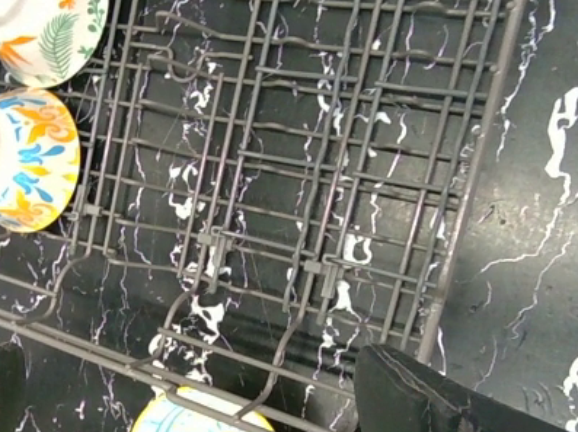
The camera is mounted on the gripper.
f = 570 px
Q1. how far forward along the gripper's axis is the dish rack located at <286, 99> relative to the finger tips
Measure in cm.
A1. 27.3

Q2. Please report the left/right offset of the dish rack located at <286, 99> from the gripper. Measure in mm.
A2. 58 right

